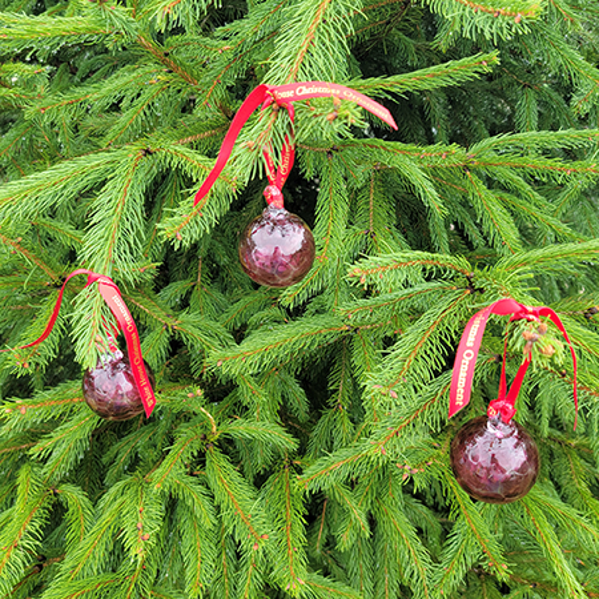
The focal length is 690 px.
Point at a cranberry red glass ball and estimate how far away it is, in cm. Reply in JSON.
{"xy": [494, 459], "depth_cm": 47.7}
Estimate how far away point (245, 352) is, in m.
0.60
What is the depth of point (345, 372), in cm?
72.0
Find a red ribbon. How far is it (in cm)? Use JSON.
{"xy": [286, 103], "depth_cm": 43.9}
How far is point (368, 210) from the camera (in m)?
0.69
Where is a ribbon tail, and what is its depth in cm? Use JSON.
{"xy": [131, 341], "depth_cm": 50.5}
